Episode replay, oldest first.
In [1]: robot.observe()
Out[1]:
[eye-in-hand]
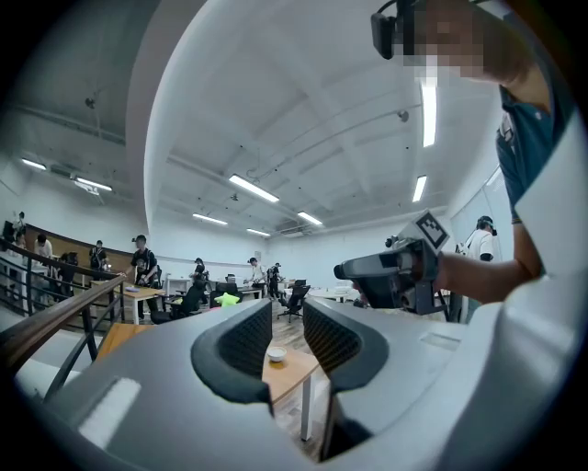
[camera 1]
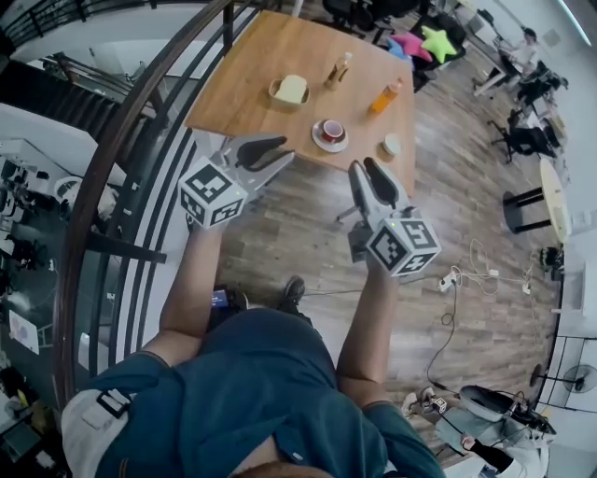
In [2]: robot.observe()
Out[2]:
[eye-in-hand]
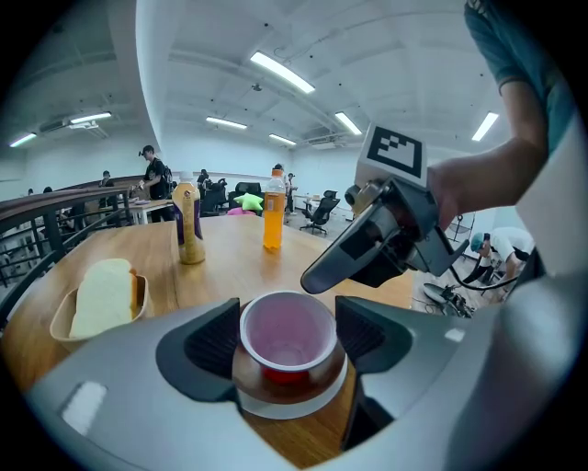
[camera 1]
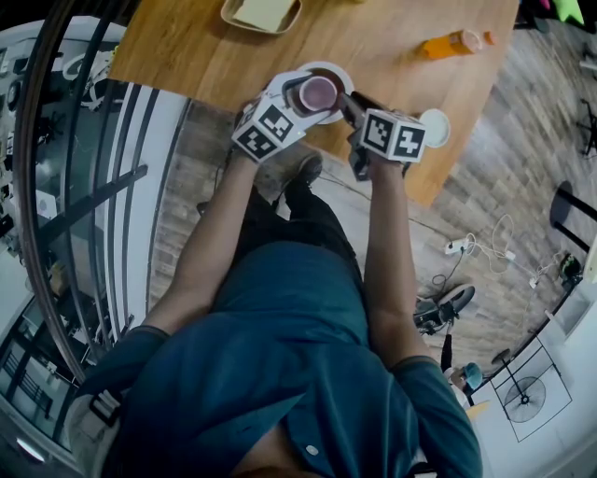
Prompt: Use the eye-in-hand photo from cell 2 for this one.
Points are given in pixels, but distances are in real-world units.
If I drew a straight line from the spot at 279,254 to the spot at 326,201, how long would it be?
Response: 2.6 metres.

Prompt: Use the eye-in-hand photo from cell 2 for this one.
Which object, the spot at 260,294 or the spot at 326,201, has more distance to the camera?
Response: The spot at 326,201.

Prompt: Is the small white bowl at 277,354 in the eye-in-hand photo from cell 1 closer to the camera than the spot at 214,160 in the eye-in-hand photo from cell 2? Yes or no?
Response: Yes.

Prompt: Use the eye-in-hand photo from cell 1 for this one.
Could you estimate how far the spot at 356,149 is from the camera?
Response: 2.6 metres.

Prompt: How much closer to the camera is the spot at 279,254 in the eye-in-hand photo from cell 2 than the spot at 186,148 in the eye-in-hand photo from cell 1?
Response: 1.8 metres.

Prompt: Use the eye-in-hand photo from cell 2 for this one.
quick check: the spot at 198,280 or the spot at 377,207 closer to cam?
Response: The spot at 377,207.

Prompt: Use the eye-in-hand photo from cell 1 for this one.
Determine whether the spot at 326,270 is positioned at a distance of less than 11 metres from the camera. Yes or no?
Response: Yes.

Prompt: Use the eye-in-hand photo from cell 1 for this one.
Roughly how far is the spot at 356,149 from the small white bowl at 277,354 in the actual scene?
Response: 3.6 metres.

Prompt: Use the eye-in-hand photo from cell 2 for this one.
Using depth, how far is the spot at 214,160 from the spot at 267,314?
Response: 5.7 metres.

